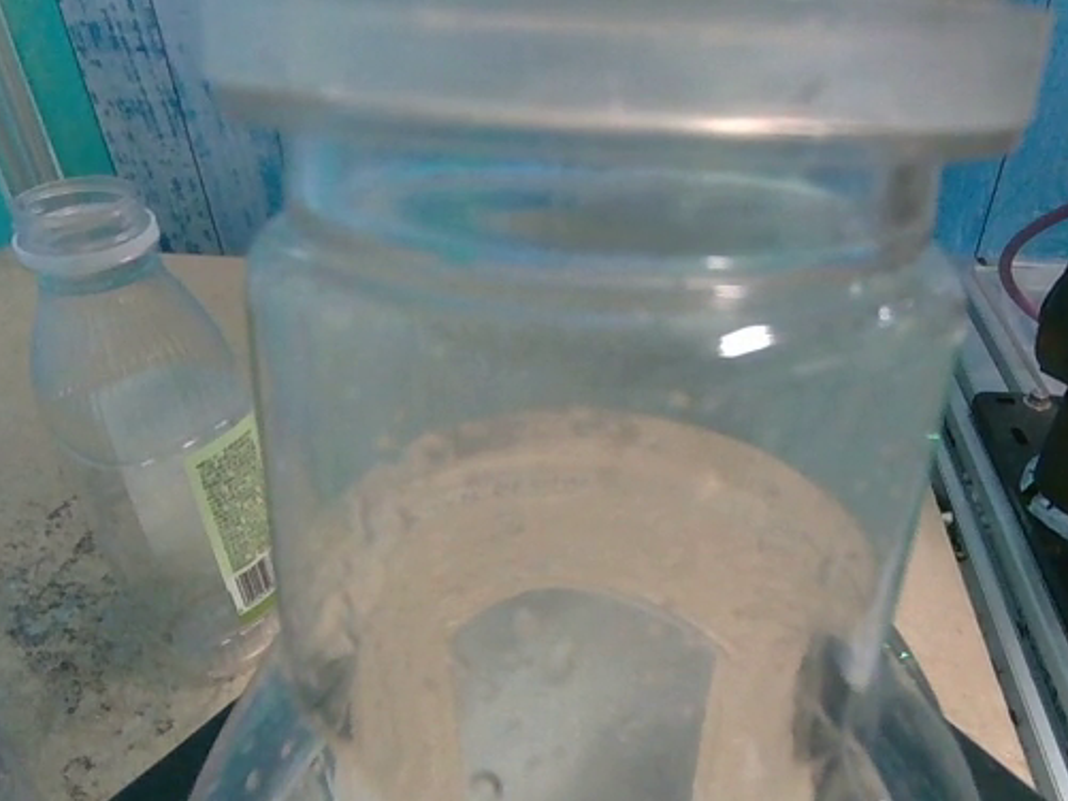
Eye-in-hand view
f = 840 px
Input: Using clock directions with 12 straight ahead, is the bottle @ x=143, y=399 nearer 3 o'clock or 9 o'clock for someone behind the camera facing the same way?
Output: 9 o'clock.
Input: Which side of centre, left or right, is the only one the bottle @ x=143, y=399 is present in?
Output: Left.
